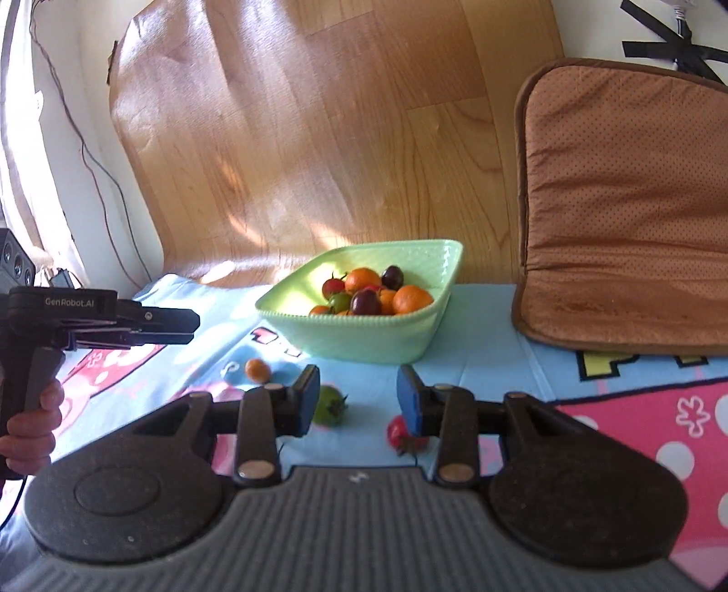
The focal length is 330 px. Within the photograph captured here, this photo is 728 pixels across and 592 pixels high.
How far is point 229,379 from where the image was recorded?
292mm

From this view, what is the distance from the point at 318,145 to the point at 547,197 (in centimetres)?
27.1

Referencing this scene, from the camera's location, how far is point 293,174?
1.401 feet

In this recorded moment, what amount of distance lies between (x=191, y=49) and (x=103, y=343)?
1.491ft

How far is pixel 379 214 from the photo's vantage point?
16.57 inches

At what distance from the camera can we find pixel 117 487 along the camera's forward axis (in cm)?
4.2

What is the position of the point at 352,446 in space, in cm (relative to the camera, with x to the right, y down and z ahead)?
(-0.1, 9.7, 19.9)

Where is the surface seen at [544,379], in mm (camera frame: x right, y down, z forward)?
(133, 61, 205)

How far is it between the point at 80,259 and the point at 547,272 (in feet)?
2.97

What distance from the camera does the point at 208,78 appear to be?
1.306ft

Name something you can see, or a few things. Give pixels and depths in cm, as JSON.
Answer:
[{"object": "green bowl", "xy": [364, 339], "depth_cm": 25.3}, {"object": "green tomato", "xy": [331, 404], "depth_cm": 21.1}]

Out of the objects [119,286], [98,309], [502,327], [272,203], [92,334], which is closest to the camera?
[98,309]

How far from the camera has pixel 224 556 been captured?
34mm

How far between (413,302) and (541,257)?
179mm

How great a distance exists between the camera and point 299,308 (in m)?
0.36

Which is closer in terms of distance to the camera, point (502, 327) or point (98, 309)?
point (98, 309)

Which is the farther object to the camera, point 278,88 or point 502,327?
point 278,88

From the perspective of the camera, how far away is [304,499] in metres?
0.05
